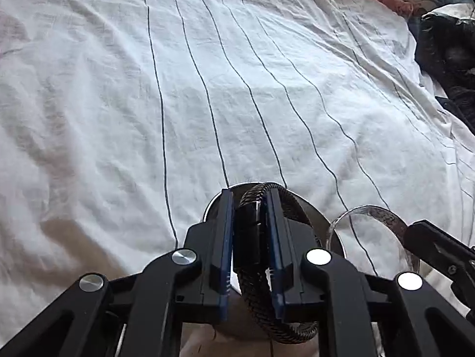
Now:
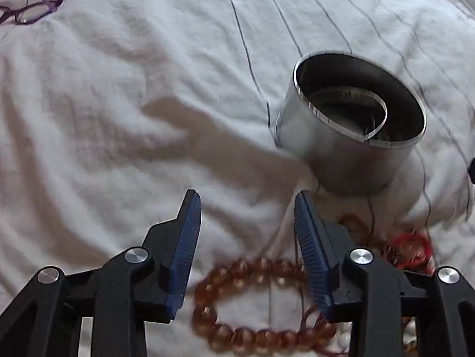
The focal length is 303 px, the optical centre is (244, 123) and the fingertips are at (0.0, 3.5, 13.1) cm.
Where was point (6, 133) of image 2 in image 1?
out of view
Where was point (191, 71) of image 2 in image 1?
[96, 189]
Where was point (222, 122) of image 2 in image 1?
[116, 259]
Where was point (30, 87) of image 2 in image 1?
out of view
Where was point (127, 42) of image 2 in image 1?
[40, 138]
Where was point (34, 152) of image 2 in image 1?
out of view
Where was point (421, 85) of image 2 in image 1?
[352, 212]
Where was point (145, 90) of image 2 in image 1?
[48, 204]
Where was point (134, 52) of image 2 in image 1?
[45, 153]
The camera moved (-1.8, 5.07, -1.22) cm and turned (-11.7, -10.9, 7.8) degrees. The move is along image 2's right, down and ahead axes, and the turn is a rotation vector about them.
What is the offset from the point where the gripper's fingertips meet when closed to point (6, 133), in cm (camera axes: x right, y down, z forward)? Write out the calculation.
In image 1: out of view, so can't triangulate
Depth by eye ≈ 15.2 cm
Right of the camera ≈ -15.6 cm
Down from the camera ≈ 0.7 cm
Offset = (right, down, depth) - fingertips = (-15.6, 0.7, 15.2) - (0.0, 3.5, 13.1) = (-15.6, -2.8, 2.1) cm
Between the fingers? no
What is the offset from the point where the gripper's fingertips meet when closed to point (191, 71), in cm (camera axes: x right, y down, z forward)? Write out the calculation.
In image 1: (96, 189)
Lens distortion: too large to triangulate
Depth by eye ≈ 20.2 cm
Right of the camera ≈ -3.7 cm
Down from the camera ≈ -3.5 cm
Offset = (right, down, depth) - fingertips = (-3.7, -3.5, 20.2) - (0.0, 3.5, 13.1) = (-3.7, -7.0, 7.1) cm
Between the fingers? no
